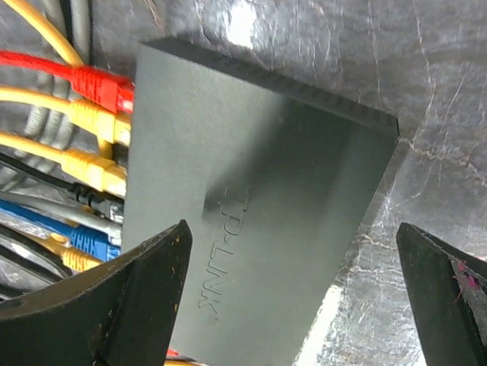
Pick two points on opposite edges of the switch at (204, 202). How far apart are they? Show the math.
Actual size ~ 9.8 cm
Opposite edges: (129, 173), (344, 257)
Size in the image = sqrt((344 - 129)**2 + (257 - 173)**2) = 231 px
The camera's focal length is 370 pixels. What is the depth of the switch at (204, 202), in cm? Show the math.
Depth = focal length * actual size / size in the image = 370 * 9.8 / 231 = 15.7 cm
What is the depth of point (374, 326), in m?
0.200
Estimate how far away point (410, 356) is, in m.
0.204
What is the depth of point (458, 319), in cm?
9.6
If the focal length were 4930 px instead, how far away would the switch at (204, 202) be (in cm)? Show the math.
Depth = focal length * actual size / size in the image = 4930 * 9.8 / 231 = 209.2 cm
